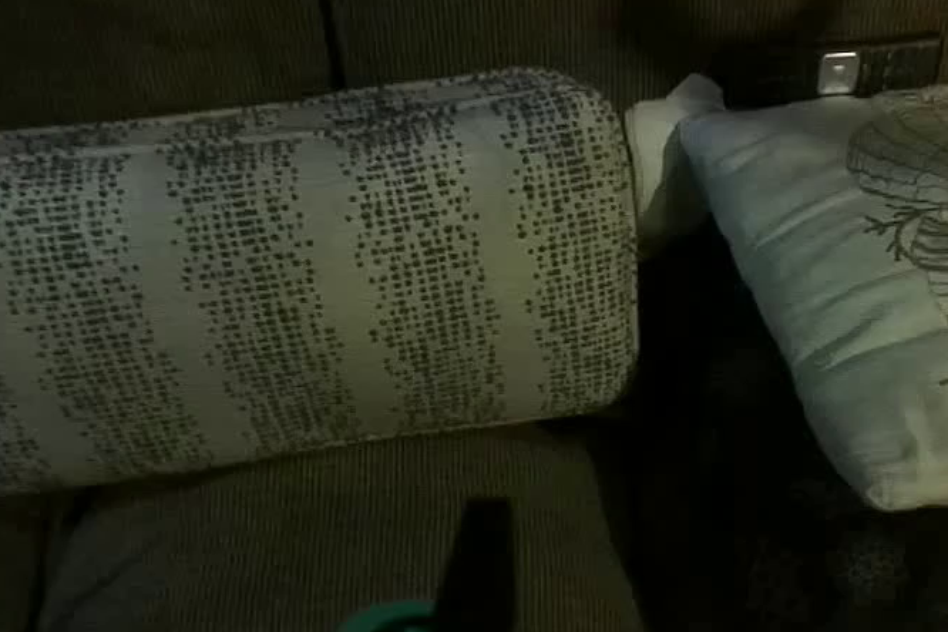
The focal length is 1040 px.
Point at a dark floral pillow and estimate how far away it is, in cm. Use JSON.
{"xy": [869, 604], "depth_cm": 76.6}
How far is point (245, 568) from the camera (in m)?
0.805
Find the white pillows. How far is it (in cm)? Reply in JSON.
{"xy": [299, 278], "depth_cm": 75.8}
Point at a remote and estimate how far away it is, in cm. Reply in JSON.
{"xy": [910, 64], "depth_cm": 92.0}
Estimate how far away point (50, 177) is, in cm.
74.5
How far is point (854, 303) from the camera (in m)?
0.735
